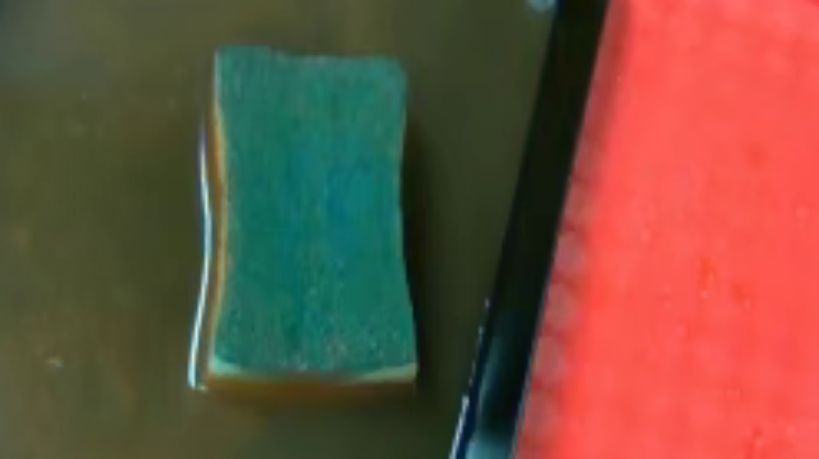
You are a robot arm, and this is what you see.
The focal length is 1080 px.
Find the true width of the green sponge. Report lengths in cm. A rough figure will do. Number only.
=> 5
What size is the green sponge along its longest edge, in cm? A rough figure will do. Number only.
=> 9
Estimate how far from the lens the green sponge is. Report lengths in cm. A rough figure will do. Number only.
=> 28
